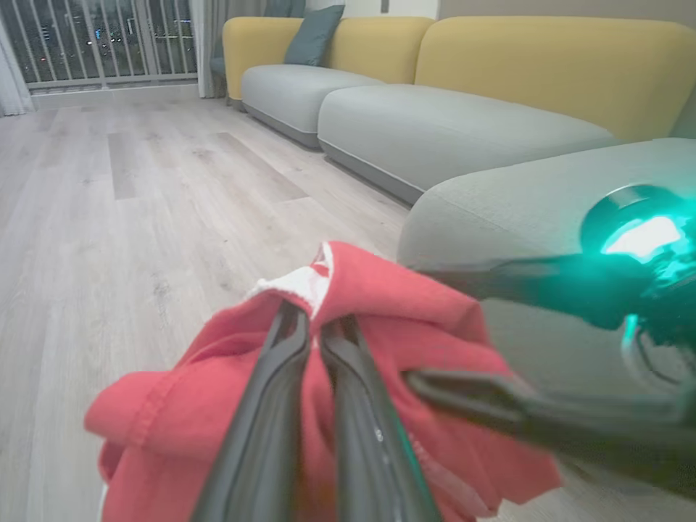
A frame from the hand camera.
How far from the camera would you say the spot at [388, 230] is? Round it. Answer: Somewhere near 127 cm.
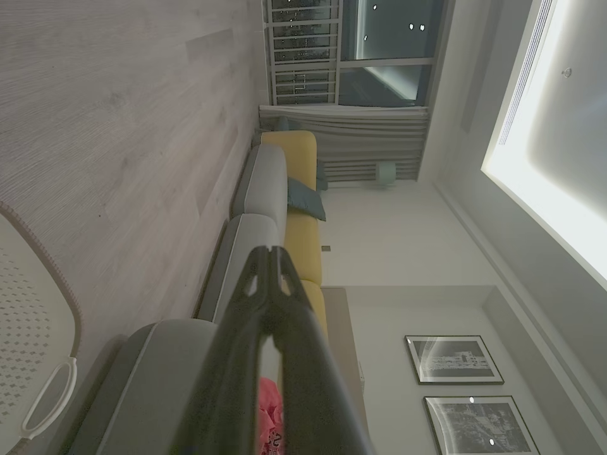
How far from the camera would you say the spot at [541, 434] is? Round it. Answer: Somewhere near 225 cm.
